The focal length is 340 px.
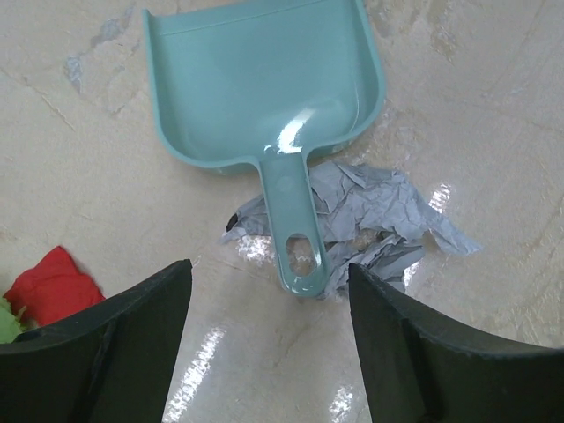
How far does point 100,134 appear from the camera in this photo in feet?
0.763

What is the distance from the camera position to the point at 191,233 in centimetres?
22.3

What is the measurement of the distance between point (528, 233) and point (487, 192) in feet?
0.115

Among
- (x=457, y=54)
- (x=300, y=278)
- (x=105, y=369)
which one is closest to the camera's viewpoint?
(x=105, y=369)

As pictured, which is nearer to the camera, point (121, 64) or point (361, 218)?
point (361, 218)

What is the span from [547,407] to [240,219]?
0.188 metres

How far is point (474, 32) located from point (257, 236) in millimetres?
200

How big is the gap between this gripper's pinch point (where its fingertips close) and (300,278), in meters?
0.035

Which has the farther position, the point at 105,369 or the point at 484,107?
the point at 484,107

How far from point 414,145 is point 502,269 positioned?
9.4 centimetres

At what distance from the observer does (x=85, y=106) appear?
0.235 metres

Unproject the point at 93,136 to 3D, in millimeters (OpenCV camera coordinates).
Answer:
(-132, -53, 233)

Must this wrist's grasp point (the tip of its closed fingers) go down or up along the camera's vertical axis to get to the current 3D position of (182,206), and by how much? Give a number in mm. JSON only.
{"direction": "up", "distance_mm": 29}

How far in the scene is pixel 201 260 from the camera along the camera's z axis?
220 mm

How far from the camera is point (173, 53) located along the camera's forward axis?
23.2 cm

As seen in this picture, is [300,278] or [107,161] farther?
[107,161]

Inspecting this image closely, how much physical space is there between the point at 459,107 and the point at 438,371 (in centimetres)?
20.8

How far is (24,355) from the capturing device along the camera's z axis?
56 mm

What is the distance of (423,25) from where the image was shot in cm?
23.1

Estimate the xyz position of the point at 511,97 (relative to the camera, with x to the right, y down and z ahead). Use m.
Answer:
(0.147, -0.077, 0.223)

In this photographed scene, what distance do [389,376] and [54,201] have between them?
0.776 ft

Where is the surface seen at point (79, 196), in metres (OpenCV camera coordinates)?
(-0.140, -0.012, 0.229)

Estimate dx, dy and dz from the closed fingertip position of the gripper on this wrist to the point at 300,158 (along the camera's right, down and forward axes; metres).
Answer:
(0.015, -0.056, 0.046)

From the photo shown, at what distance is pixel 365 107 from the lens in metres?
0.216

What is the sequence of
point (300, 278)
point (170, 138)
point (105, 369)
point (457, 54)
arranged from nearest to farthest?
point (105, 369)
point (300, 278)
point (170, 138)
point (457, 54)

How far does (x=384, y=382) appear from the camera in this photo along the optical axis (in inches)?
3.70

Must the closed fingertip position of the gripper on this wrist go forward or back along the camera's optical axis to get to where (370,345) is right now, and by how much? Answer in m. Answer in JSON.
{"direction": "back", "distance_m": 0.040}
